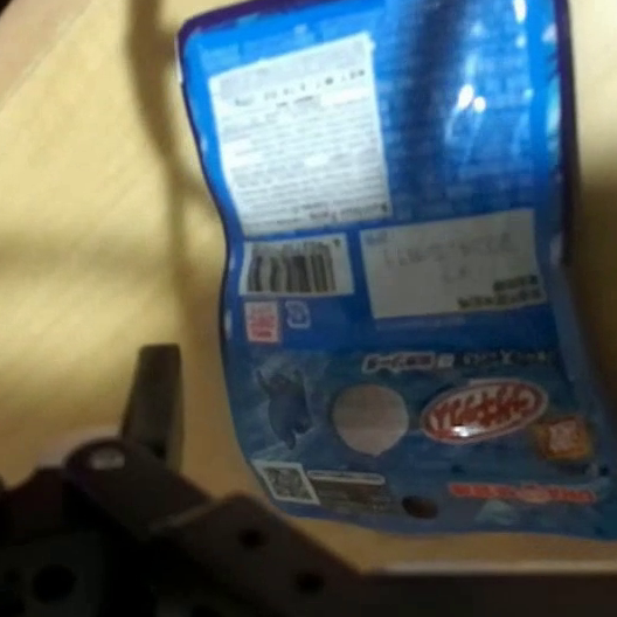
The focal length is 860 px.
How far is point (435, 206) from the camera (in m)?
0.163
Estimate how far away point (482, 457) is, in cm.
17.0
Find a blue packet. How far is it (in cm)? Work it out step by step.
Location: (401, 331)
Endpoints: (224, 273), (568, 229)
Span in pixels = sqrt((568 - 224)^2 + (273 - 229)^2) = 347 px
Physical span: about 7.4 cm
Distance from the camera = focal length * physical span / span in pixels = 860 * 7.4 / 347 = 18.3 cm
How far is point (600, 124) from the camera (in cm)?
16.0
